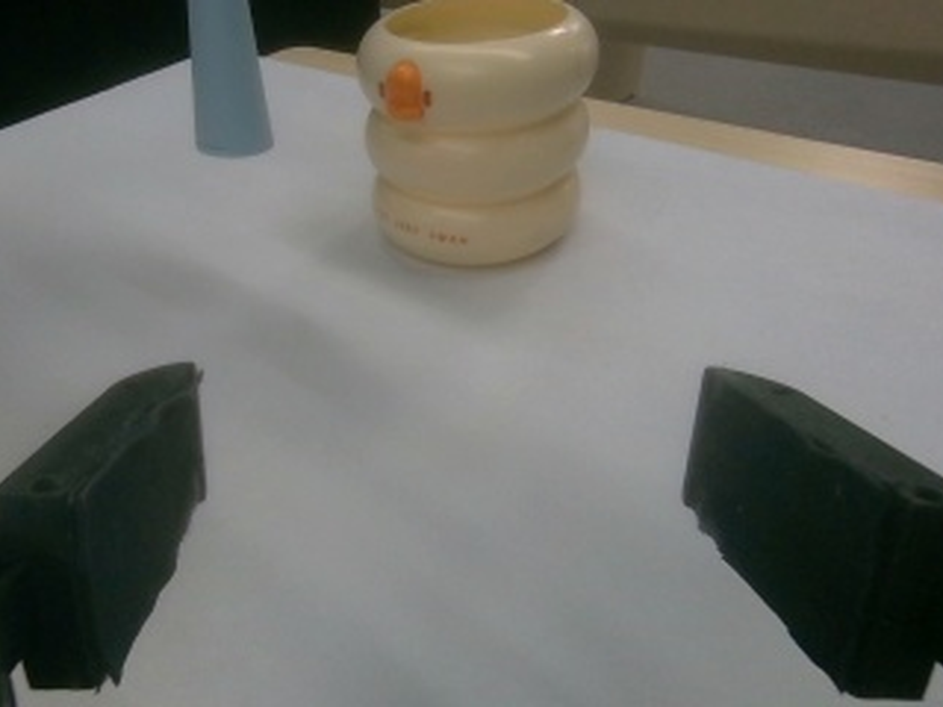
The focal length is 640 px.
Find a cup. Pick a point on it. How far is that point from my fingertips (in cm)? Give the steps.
Where the fingertips would meet: at (435, 390), depth ≈ 11.2 cm
Cup: at (475, 134), depth ≈ 26.6 cm
Forward = object depth − fingertip depth = 26.6 − 11.2 = 15.4 cm
Right of the fingertips ≈ 2.9 cm
Down from the fingertips ≈ -9.8 cm
Straight-line distance = √(forward² + right² + down²) = √(15.4² + 2.9² + (-9.8)²) = 18.5 cm
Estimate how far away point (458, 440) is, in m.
0.230
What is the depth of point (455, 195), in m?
0.282
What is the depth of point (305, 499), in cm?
21.5
